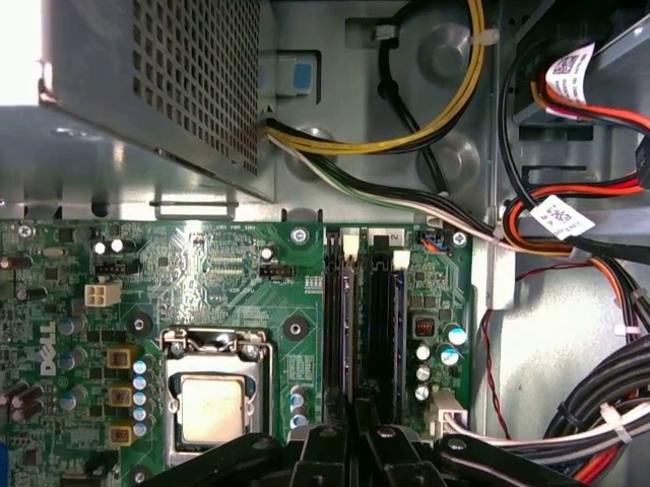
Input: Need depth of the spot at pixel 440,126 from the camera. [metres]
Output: Close to 0.148 metres.
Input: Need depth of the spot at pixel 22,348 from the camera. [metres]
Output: 0.195 metres or so.
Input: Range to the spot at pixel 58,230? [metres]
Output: It's roughly 0.193 metres from the lens.
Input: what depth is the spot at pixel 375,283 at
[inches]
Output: Looks like 7.0 inches.
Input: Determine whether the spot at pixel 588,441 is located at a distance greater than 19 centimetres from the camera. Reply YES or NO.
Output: NO
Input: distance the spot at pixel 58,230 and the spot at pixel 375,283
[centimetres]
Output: That's roughly 15.3 centimetres.
